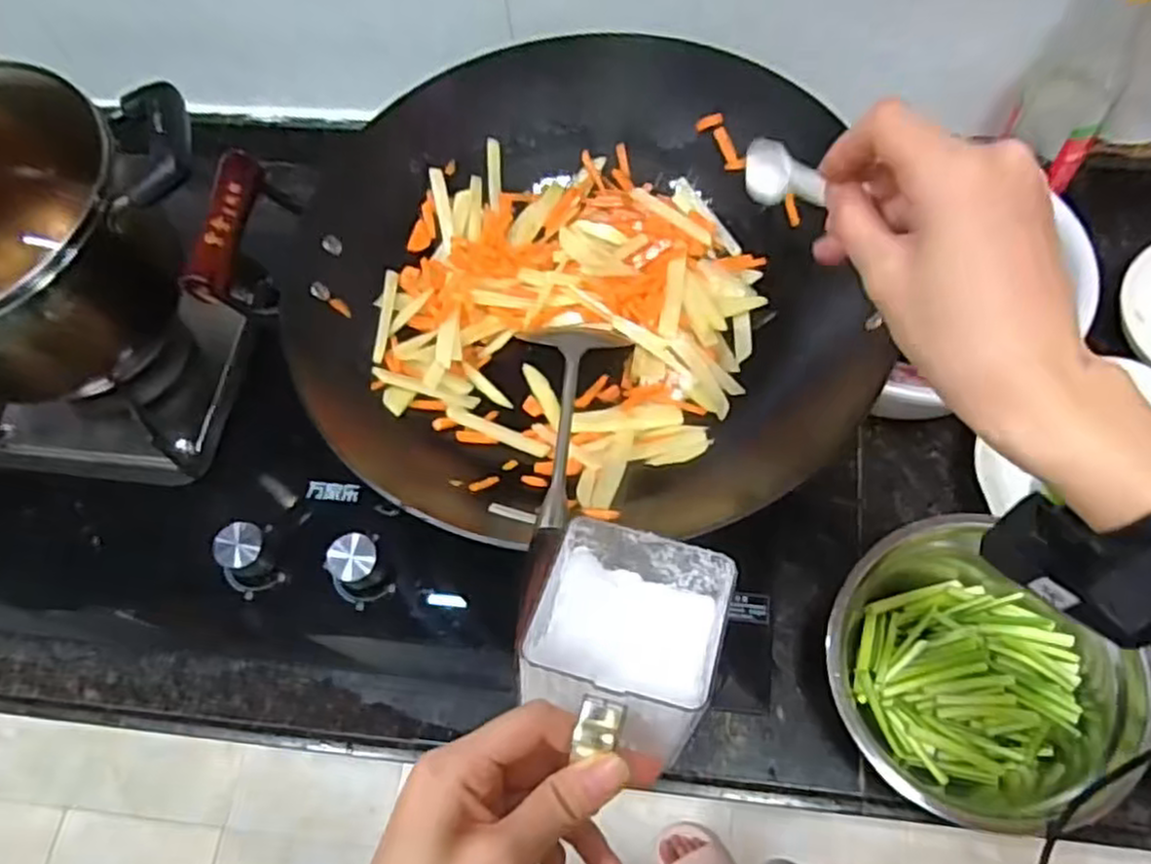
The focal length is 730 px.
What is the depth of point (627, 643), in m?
0.28
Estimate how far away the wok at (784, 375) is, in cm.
54.6
